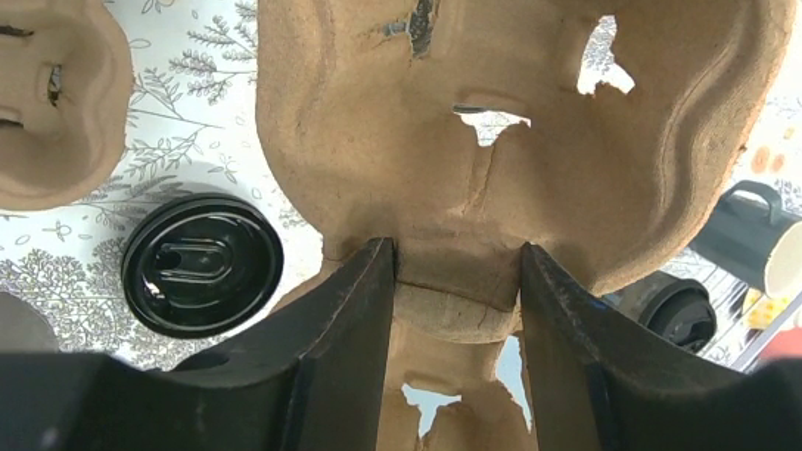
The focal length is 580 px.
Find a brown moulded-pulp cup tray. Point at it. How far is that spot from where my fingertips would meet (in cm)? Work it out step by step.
Where the fingertips would meet: at (454, 252), depth ≈ 14.9 cm
Brown moulded-pulp cup tray: at (394, 21), depth ≈ 14.3 cm
Ahead = object depth − fingertip depth = 14.3 − 14.9 = -0.6 cm
Right of the fingertips ≈ -1.5 cm
Down from the fingertips ≈ -5.8 cm
Distance = √(ahead² + right² + down²) = √((-0.6)² + (-1.5)² + (-5.8)²) = 6.0 cm
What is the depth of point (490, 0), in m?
0.15
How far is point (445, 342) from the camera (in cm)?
15.8
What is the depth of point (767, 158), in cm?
68.0
